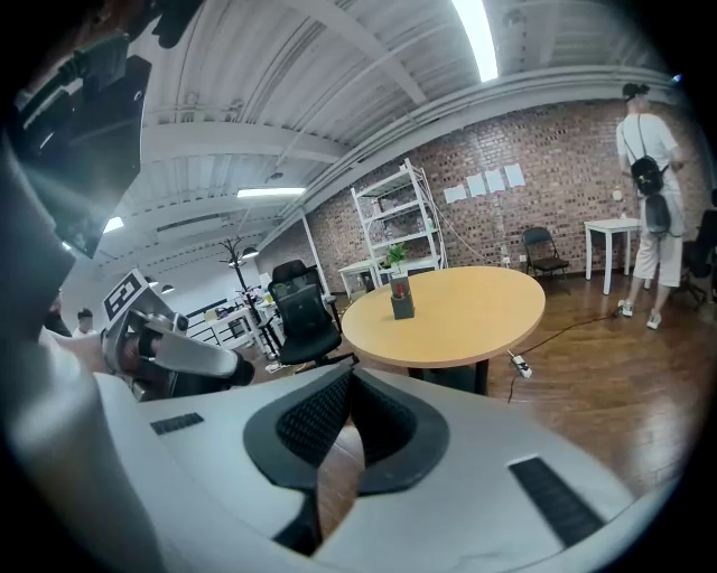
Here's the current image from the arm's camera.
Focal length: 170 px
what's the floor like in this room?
It's a shiny brown wood-look floor.
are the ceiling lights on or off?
The ceiling lights are on.
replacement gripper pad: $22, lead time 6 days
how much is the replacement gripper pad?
$22
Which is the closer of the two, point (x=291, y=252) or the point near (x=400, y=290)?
the point near (x=400, y=290)
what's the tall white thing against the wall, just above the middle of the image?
It's a white open shelving rack.
